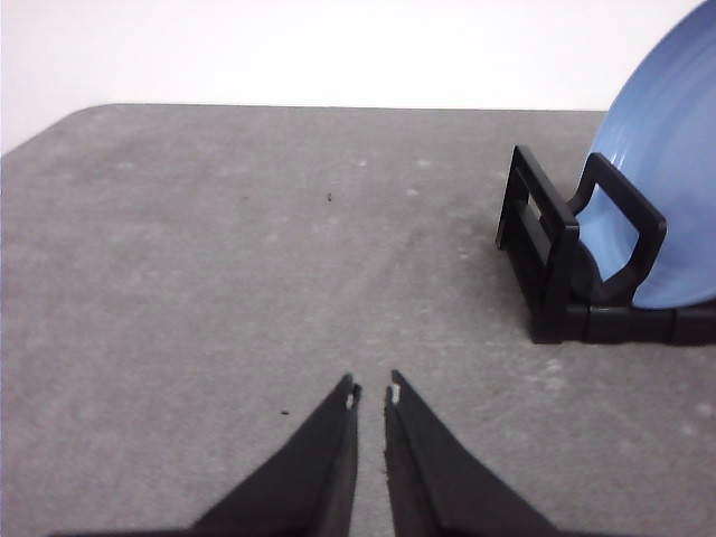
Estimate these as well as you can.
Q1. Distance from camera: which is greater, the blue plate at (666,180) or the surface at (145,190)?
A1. surface at (145,190)

